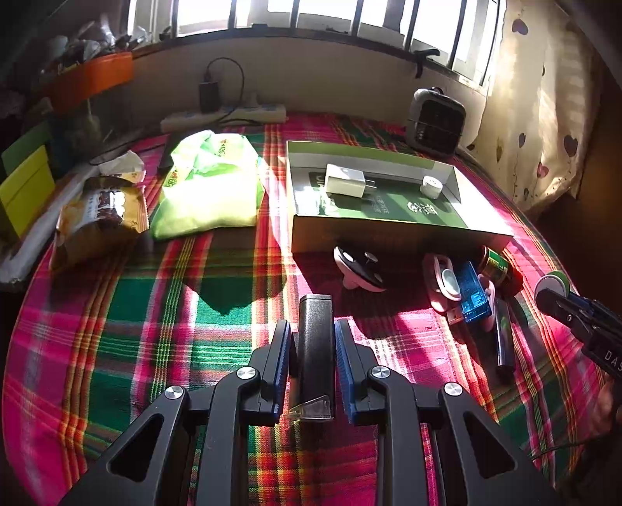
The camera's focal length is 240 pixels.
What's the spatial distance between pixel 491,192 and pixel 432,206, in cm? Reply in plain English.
The actual distance between pixel 491,192 and pixel 432,206 is close to 24.3 centimetres.
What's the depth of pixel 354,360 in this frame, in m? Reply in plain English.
The distance between the lens and pixel 354,360 is 0.085 metres.
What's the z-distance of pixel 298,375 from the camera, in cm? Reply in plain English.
Seen from the camera, pixel 298,375 lies at a depth of 9.6 centimetres.
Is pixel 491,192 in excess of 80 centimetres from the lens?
No.
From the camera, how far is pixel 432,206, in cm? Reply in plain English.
In camera coordinates, pixel 432,206 has a depth of 25.9 centimetres.
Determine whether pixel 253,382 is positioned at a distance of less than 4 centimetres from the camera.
No.
